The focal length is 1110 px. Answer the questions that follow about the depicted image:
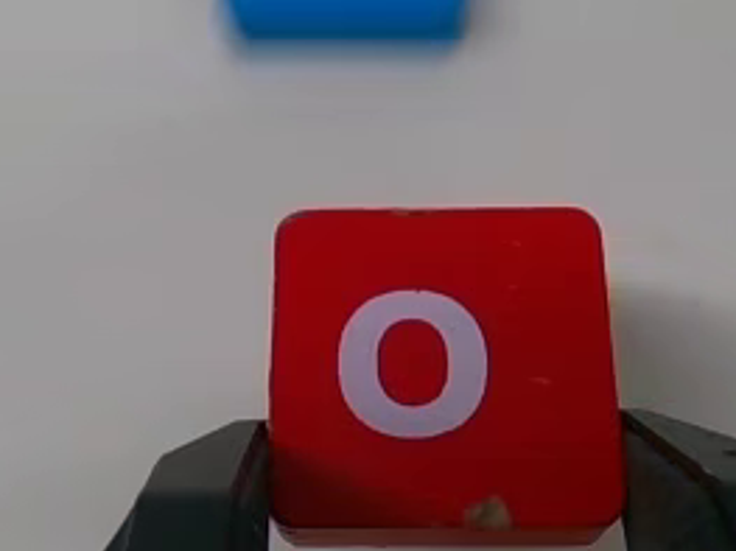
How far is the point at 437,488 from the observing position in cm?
9.5

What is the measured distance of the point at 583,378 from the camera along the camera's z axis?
9.8cm

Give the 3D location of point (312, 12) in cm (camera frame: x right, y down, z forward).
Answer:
(-0.8, -3.6, 15.4)

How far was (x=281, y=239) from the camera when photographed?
0.338 feet

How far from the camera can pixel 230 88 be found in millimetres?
161

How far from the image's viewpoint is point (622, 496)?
0.313ft

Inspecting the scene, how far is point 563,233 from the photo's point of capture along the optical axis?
0.339 ft

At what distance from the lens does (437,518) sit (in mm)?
94

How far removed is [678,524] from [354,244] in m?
0.038

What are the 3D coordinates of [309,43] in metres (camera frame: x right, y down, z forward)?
(-0.009, -0.033, 0.160)

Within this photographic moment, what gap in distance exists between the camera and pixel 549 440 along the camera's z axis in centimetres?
9.6

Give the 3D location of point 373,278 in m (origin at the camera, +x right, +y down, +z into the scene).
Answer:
(0.000, 0.000, 0.101)

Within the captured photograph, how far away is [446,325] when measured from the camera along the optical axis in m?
0.100
